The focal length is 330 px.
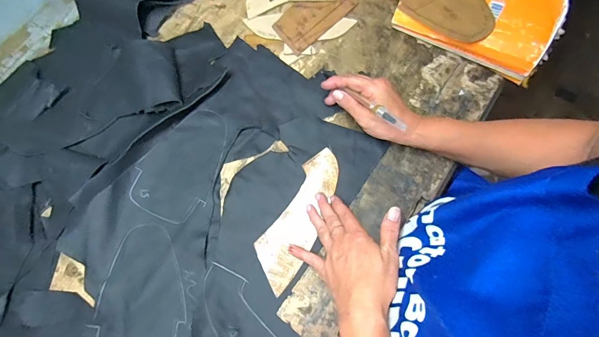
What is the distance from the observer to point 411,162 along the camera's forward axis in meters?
0.443

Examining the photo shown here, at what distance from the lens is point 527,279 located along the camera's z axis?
21.6cm

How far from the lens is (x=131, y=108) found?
470mm

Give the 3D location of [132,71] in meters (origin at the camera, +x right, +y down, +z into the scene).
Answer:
(-0.238, -0.138, 0.476)

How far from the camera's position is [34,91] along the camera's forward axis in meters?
0.470

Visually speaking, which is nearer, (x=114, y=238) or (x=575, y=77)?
(x=114, y=238)

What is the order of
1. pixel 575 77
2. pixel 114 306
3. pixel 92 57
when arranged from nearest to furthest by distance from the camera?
1. pixel 114 306
2. pixel 92 57
3. pixel 575 77

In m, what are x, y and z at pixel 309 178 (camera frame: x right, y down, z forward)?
(0.013, 0.013, 0.438)

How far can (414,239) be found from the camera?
1.189ft

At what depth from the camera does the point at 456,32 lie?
0.456 m

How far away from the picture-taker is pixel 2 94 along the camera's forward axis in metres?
0.490

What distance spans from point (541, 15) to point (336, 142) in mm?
316

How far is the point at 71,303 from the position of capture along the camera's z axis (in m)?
0.402

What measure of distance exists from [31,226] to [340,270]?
40.0 centimetres

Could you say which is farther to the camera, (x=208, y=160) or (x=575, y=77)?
(x=575, y=77)

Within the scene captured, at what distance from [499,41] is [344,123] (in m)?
0.232

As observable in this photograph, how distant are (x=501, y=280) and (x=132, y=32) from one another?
0.530 metres

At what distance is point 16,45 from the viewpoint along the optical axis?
51.2 centimetres

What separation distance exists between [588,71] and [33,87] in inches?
71.30

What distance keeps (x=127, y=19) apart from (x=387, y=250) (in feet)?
1.545

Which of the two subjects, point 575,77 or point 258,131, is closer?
point 258,131

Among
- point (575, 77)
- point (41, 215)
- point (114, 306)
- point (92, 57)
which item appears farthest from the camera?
point (575, 77)

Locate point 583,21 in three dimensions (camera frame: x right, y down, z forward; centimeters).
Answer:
(114.0, -59.0, 134.1)
